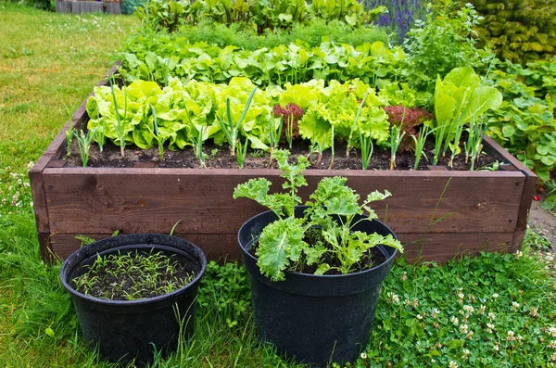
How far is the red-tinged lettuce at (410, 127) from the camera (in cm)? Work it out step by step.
Opposite edges: (388, 118), (432, 118)
True size ≈ 23.2 cm
Size in pixels = 432 − 388 = 44 px
Focal length ≈ 540 px
Depth = focal length × true size / size in pixels = 540 × 23.2 / 44 = 284.7 cm
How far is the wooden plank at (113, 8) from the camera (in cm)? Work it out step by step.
Opposite edges: (103, 6), (121, 6)
True size ≈ 33.1 cm
Size in pixels = 121 − 103 = 18 px
Depth = focal length × true size / size in pixels = 540 × 33.1 / 18 = 993.0 cm
